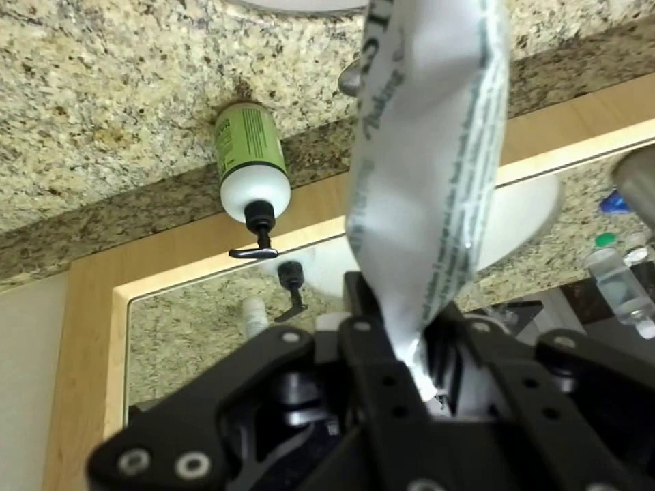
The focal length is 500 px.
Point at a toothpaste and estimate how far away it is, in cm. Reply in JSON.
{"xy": [426, 157], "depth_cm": 11.4}
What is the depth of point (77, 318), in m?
0.501
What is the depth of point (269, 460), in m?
0.109
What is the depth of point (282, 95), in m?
0.533
